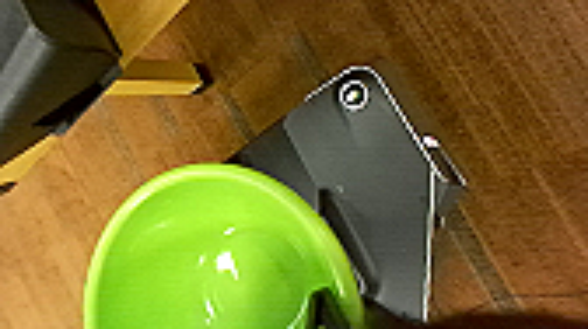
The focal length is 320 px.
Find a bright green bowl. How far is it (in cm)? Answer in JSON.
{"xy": [218, 250], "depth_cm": 16.7}
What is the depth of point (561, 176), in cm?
72.5
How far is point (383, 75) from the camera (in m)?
0.616
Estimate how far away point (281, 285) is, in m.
0.154
